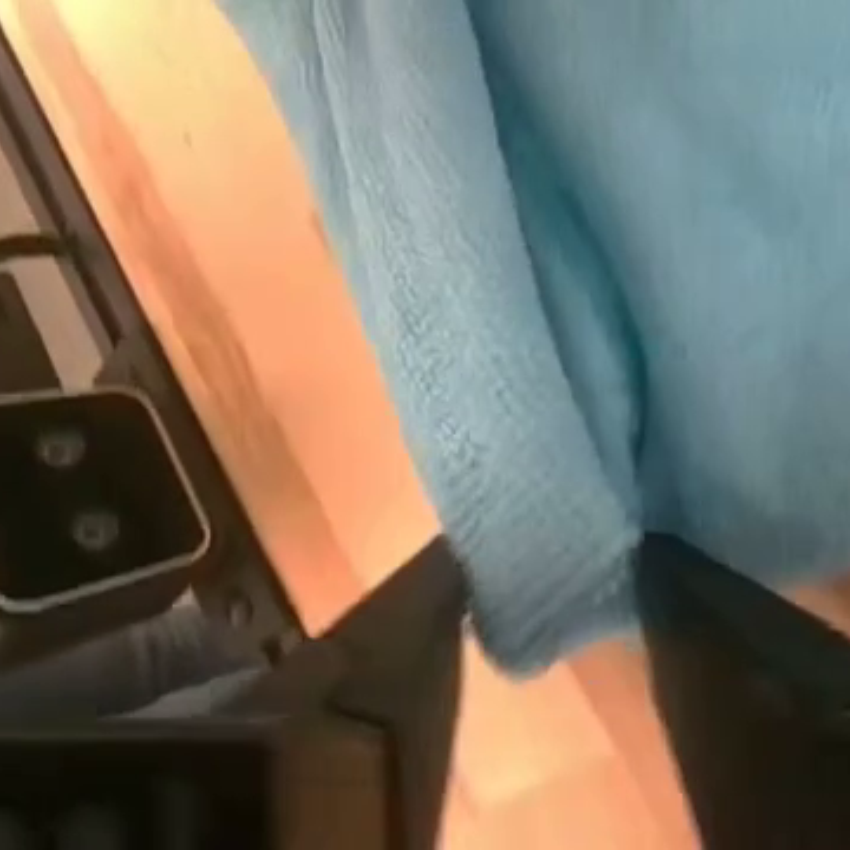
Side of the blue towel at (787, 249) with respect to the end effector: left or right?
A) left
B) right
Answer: B) right
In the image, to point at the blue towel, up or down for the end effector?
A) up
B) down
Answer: A) up
